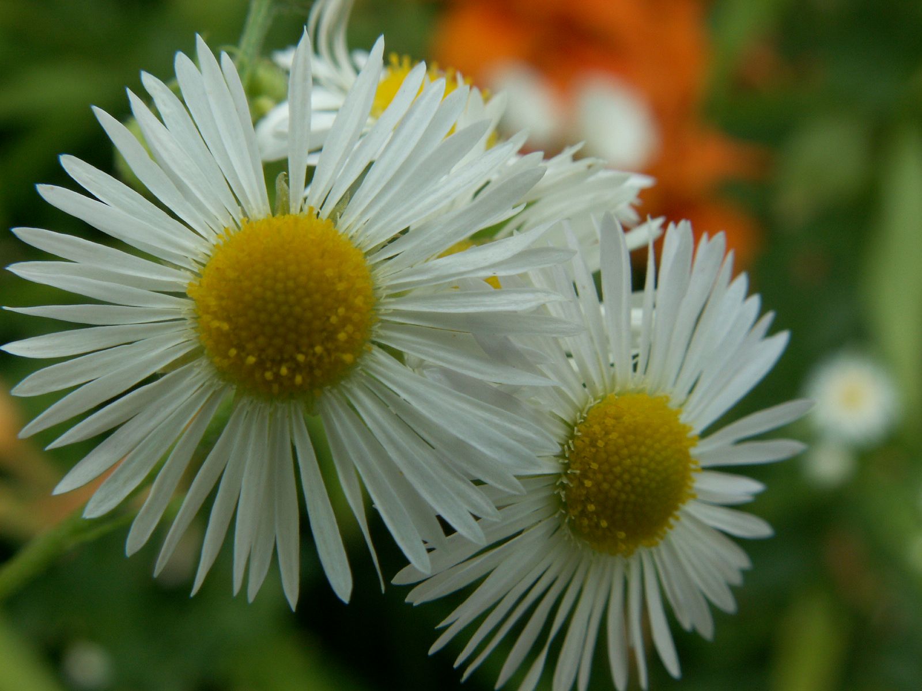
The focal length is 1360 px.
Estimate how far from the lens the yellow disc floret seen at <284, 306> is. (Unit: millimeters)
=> The depth is 42 millimeters.
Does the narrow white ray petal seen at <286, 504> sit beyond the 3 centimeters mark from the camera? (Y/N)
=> Y
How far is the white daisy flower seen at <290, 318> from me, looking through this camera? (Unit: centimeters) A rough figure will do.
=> About 4 centimeters from the camera.
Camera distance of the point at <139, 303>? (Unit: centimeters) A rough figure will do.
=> It's 4 centimeters away.
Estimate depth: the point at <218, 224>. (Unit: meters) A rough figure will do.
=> About 0.04 meters from the camera.
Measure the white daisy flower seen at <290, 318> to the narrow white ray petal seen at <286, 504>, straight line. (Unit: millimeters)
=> The distance is about 6 millimeters.
